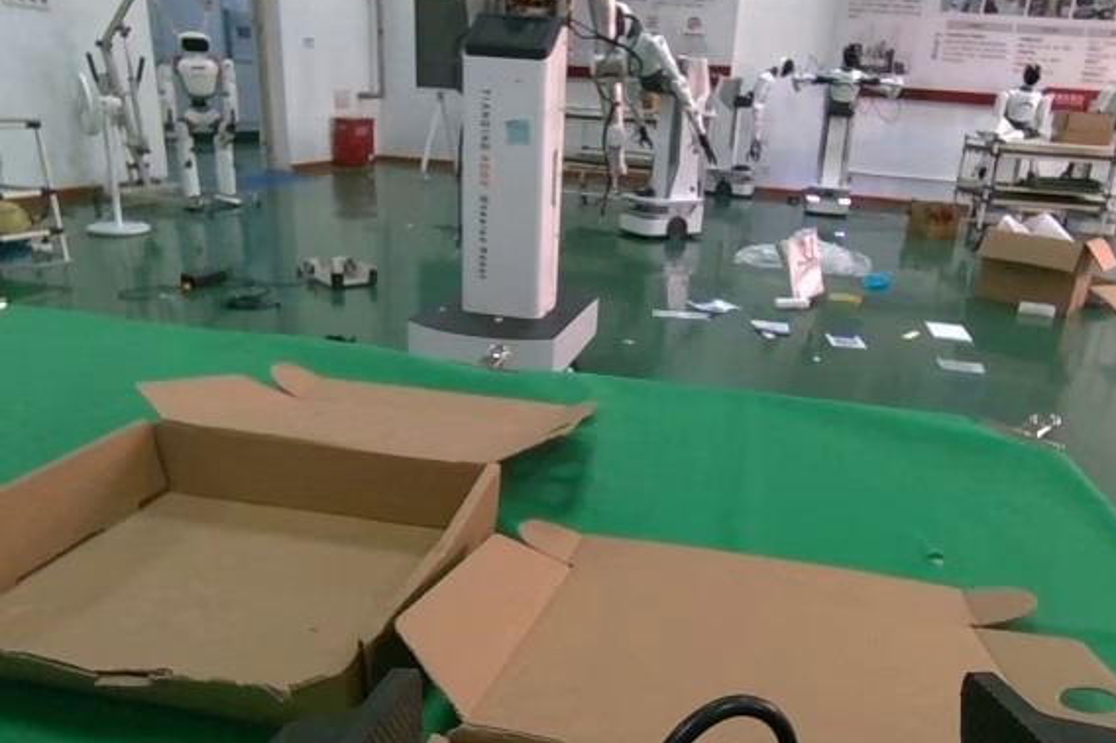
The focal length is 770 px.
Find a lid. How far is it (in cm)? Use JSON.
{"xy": [382, 419], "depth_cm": 63.2}
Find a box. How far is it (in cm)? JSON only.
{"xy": [217, 561], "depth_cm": 45.8}
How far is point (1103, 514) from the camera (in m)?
0.596
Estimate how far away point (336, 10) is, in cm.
663.2
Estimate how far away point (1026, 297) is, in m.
4.469
